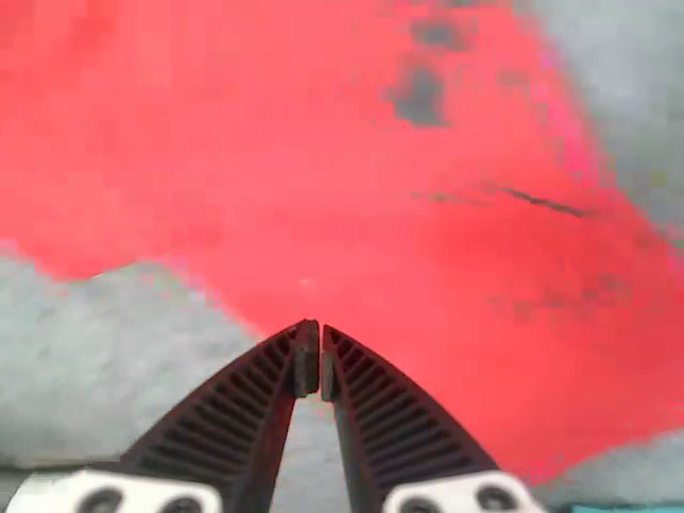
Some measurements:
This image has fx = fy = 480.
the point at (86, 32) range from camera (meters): 0.160
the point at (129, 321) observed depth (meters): 0.212
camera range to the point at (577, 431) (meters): 0.232
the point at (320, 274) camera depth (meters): 0.198
